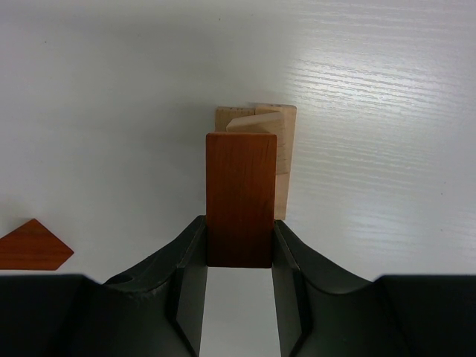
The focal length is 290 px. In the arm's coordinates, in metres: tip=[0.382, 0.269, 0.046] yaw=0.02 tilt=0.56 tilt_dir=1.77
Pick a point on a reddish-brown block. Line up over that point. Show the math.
Reddish-brown block: pixel (240, 198)
Spot straight below the gripper: (237, 224)
Error right in the picture: about 0.003 m
Error up in the picture: about 0.021 m
Picture right, in the arm's axes = (cos(yaw), sin(yaw)) = (cos(0.02), sin(0.02)) = (1.000, 0.020)
Picture up, in the arm's axes = (-sin(yaw), cos(yaw)) = (-0.020, 1.000)
Move = error right * picture right + error up * picture up = 0.003 * (1.000, 0.020) + 0.021 * (-0.020, 1.000) = (0.003, 0.021) m
Target = tip + move = (0.382, 0.269) + (0.003, 0.021) = (0.385, 0.290) m
Distance to move = sqrt(0.003^2 + 0.021^2) = 0.021 m
Lined up before the move (within 0.02 m)? 0.021 >= 0.02, so no
